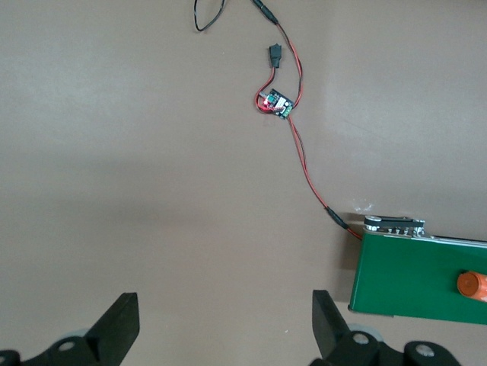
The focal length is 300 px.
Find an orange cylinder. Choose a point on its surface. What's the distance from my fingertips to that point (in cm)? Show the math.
Where the fingertips would meet: at (227, 298), depth ≈ 16.4 cm
Orange cylinder: at (470, 282), depth ≈ 50.1 cm
Forward = object depth - fingertip depth = 50.1 - 16.4 = 33.7 cm
Right of the fingertips ≈ 39.6 cm
Down from the fingertips ≈ 10.2 cm
Total distance = √(forward² + right² + down²) = √(33.7² + 39.6² + 10.2²) = 53.0 cm
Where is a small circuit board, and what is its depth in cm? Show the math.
Location: (276, 101)
Edge pixels: (266, 96), (290, 111)
Span in pixels = √((290 - 266)² + (111 - 96)²) = 28 px
Physical span ≈ 5.0 cm
Depth = focal length × physical span / span in pixels = 300 × 5.0 / 28 = 53.6 cm
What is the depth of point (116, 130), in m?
0.55
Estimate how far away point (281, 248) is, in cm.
58.6
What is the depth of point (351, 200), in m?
0.57
